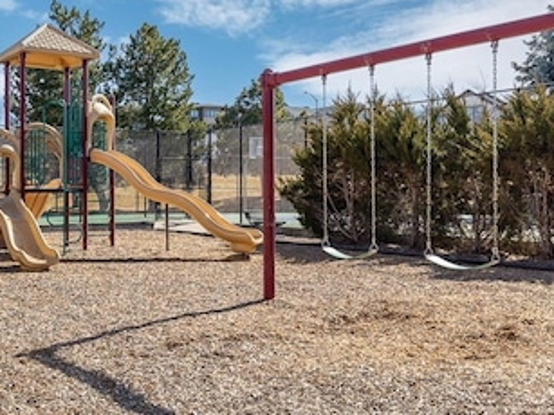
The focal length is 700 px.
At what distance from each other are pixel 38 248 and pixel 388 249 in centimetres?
560

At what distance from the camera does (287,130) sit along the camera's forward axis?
64.5 feet

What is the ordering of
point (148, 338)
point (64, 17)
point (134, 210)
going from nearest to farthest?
point (148, 338), point (134, 210), point (64, 17)

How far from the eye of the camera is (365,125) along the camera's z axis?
11.9 m

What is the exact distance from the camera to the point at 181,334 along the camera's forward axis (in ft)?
17.5

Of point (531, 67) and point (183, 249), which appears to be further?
point (531, 67)

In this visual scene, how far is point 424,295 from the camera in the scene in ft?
24.6

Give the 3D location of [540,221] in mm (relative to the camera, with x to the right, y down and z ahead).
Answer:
(3572, 177, 10280)

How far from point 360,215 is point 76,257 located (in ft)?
16.3

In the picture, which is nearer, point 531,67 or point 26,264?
point 26,264

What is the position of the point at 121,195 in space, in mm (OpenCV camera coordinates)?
(-4866, -364, 21366)

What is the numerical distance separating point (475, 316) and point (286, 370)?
257cm

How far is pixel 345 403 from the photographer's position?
3855 millimetres

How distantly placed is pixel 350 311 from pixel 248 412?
2.97m

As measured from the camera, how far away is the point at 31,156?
443 inches

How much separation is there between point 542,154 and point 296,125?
9.49 meters

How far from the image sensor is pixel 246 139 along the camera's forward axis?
2054 centimetres

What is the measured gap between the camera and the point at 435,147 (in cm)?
1143

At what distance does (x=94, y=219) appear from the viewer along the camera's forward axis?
60.3 feet

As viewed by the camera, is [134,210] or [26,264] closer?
[26,264]

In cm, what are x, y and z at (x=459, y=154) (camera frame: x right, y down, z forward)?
(274, -83, 1123)

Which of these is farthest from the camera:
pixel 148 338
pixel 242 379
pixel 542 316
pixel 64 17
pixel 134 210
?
pixel 64 17

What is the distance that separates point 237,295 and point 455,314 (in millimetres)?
2107
